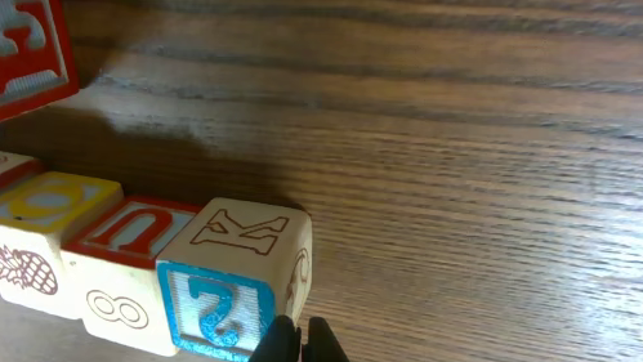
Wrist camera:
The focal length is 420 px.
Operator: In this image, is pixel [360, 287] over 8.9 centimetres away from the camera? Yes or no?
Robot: yes
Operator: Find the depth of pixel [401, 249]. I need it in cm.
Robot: I'd estimate 11.1 centimetres.
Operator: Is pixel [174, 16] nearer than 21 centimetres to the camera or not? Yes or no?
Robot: yes
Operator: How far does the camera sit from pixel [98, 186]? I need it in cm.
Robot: The camera is 12.1 centimetres from pixel [98, 186].
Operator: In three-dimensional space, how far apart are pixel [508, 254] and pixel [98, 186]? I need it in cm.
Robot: approx 11.5 centimetres
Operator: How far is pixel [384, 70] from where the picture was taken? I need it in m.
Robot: I'd say 0.092 metres.
